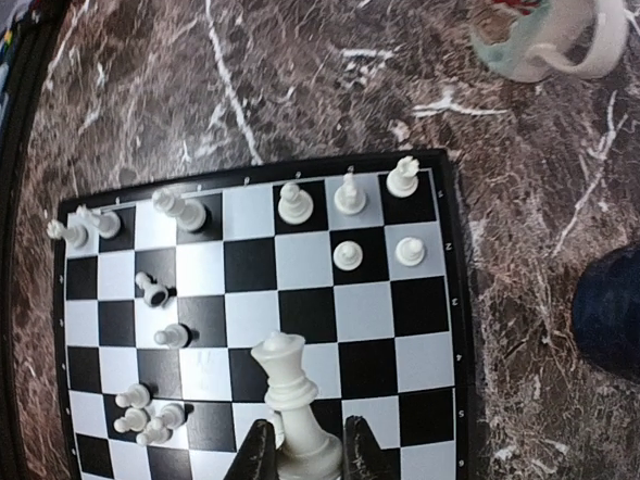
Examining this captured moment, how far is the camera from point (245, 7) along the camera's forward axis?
27.6cm

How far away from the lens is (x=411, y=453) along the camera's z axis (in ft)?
0.603

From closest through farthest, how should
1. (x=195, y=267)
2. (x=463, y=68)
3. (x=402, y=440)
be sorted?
(x=402, y=440) < (x=195, y=267) < (x=463, y=68)

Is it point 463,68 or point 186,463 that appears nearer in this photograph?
point 186,463

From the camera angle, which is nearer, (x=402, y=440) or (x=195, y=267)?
(x=402, y=440)

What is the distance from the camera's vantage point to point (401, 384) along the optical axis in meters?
0.193

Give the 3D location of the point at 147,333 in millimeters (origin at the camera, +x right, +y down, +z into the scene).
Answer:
(-107, 58, 210)

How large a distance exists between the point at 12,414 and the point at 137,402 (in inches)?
6.60

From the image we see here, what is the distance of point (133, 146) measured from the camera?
0.843ft

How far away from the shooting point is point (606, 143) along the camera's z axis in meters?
0.225

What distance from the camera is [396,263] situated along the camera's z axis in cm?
20.6

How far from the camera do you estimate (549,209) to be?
0.722ft

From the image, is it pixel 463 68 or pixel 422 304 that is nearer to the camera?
pixel 422 304

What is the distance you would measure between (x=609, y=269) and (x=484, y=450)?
0.133 metres

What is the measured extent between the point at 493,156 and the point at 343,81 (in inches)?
4.61

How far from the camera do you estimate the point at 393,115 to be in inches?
9.53

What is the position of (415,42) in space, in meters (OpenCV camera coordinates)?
(0.074, -0.151, 0.254)

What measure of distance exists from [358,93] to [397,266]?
0.126m

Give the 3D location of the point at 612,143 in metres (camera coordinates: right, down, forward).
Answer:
(0.230, -0.076, 0.224)

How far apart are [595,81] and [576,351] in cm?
21.8

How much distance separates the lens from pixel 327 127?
0.244 meters

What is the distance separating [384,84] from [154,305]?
213 millimetres

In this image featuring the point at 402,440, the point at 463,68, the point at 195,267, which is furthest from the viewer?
the point at 463,68
